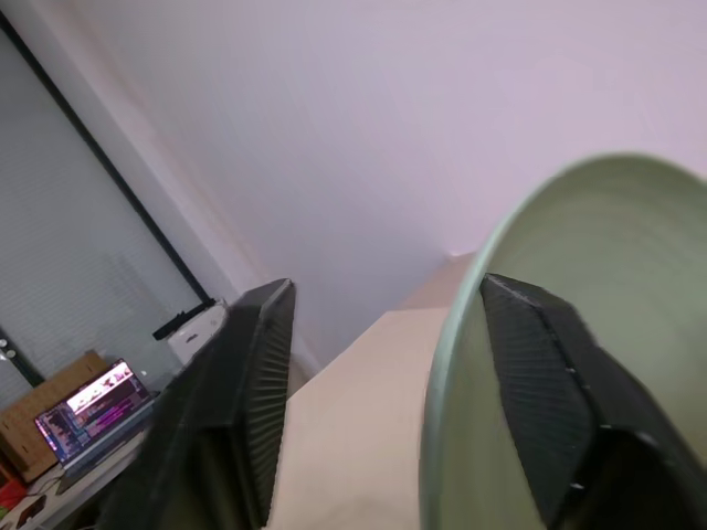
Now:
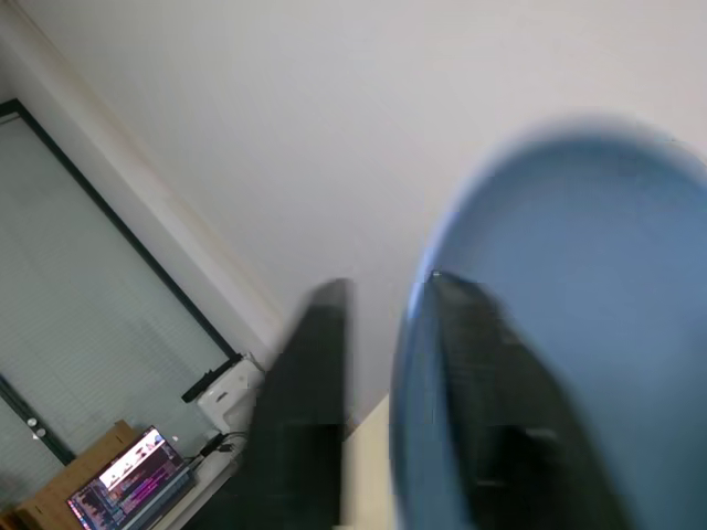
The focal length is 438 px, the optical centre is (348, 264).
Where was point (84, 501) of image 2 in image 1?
[51, 422]
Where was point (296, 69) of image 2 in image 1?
[298, 27]
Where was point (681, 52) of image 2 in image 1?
[659, 76]
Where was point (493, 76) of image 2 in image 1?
[487, 68]
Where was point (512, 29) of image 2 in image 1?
[511, 25]
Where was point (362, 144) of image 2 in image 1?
[355, 113]
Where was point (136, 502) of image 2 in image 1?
[101, 428]
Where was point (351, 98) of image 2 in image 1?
[350, 66]
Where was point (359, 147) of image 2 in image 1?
[352, 116]
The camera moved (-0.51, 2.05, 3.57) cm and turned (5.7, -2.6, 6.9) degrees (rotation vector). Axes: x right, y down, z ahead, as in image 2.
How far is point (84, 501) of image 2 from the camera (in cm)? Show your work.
Match in image 1: (51, 422)
Lens distortion: small
With the camera's turn undone = (51, 422) rotated by (-5.7, 2.6, -6.9) degrees = (90, 502)
Shift in x = 90 - 84 = 6 px, too small to triangulate
Depth ≈ 115.6 cm
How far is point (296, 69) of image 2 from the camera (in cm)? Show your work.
Match in image 1: (298, 27)
Lens distortion: small
With the camera's turn undone = (298, 27) rotated by (-5.7, 2.6, -6.9) degrees = (296, 88)
Shift in y = 88 - 69 = 19 px
Pixels from centre = 88 - 264 = -176 px
Depth = (focal length * move down - pixels from centre * move ahead) / shift = (438 * 2.05 - (-176) * 3.57) / 19 = (897.9 - (-628.32)) / 19 = 1526.22 / 19 = 80.3 cm
